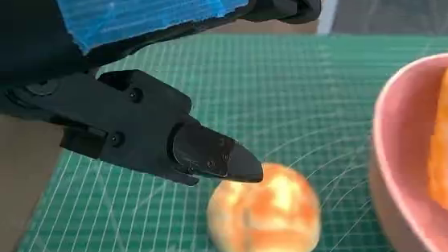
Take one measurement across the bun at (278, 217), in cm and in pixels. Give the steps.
Physical size ~ 7.8 cm
Endpoints: (214, 244), (317, 201)
Apparent size = sqrt((317 - 214)**2 + (244 - 201)**2) = 112 px
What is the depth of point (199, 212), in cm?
25.0
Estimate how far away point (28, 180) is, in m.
0.260
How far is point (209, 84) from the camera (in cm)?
34.7
